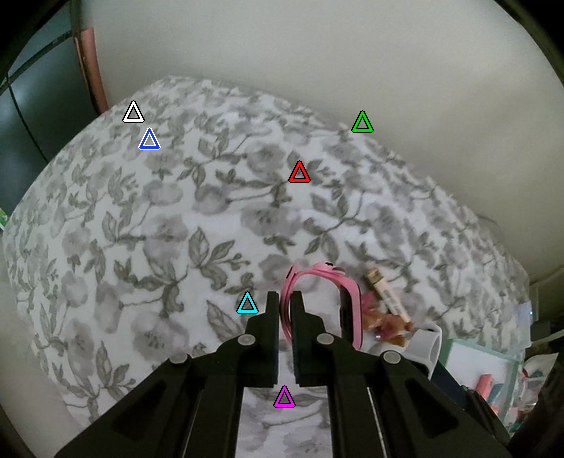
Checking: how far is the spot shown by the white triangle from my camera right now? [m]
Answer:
Somewhere near 0.363 m.
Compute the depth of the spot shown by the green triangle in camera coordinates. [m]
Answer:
0.383 m or so.
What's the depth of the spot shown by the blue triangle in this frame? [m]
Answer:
I'd say 0.319 m.
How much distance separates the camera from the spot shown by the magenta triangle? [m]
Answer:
The camera is 0.180 m from the spot shown by the magenta triangle.
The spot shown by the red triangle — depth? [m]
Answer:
It's about 0.311 m away.
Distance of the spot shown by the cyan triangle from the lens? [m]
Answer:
It's 0.221 m away.
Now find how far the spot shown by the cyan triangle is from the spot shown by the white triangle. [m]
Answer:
I'd say 0.519 m.
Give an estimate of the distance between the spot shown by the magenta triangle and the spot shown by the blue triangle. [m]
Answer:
That's roughly 0.451 m.
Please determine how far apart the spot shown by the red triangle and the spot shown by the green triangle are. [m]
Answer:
It's about 0.218 m.
